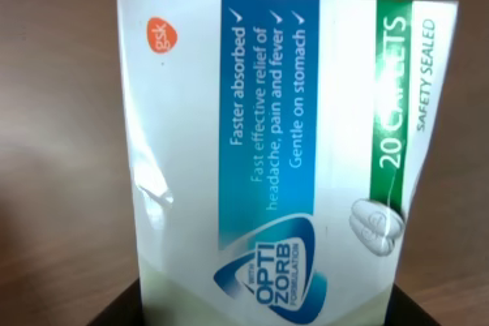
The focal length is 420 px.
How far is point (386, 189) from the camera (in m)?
0.06
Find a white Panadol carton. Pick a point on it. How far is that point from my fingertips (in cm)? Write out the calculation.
Where the fingertips would meet: at (271, 284), depth ≈ 9.5 cm
White Panadol carton: at (283, 84), depth ≈ 6.2 cm
Ahead = object depth - fingertip depth = 6.2 - 9.5 = -3.3 cm
Right of the fingertips ≈ 0.2 cm
Down from the fingertips ≈ -4.1 cm
Straight-line distance = √(ahead² + right² + down²) = √((-3.3)² + 0.2² + (-4.1)²) = 5.3 cm
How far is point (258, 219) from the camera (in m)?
0.06
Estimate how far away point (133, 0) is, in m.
0.06
